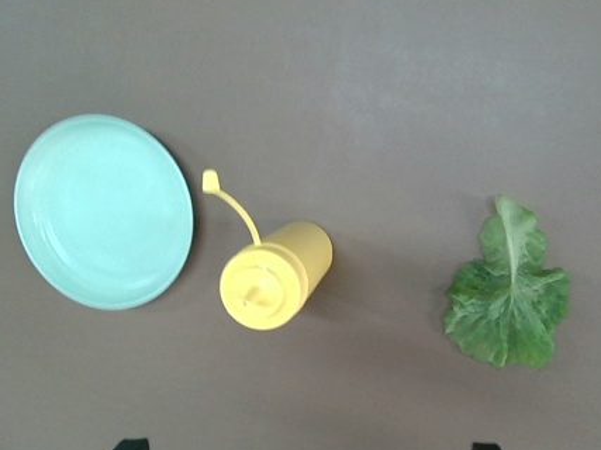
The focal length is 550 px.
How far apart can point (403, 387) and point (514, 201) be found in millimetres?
222

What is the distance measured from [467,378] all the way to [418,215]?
0.177m

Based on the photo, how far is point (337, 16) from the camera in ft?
1.725

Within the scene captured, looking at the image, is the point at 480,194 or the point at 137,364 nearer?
the point at 480,194

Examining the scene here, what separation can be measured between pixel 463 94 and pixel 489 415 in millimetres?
325

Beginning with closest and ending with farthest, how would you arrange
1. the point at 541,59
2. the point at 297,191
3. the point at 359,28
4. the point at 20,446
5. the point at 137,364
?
the point at 541,59 → the point at 359,28 → the point at 297,191 → the point at 137,364 → the point at 20,446

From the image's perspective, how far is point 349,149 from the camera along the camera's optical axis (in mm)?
538

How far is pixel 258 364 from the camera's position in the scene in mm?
591

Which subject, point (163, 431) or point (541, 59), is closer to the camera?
point (541, 59)

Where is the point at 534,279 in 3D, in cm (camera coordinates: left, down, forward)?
(-22.2, 5.1, 49.6)

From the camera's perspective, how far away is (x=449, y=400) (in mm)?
546

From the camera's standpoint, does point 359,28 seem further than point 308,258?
Yes

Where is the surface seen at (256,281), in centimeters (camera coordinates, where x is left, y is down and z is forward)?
(3.1, 4.2, 39.7)

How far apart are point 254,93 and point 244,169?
0.076 meters

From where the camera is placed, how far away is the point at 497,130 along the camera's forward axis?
50.3 centimetres

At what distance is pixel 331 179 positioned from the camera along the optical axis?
0.546m

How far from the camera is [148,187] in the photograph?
58.5 cm

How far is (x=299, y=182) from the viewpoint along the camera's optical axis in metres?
0.555

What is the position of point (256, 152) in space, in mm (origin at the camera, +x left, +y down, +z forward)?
(43, -72, 561)

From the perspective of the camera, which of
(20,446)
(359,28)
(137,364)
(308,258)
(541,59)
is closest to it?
(308,258)

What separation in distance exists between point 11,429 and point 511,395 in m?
0.589

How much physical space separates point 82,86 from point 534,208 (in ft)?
1.559

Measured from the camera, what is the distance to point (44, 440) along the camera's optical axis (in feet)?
2.197
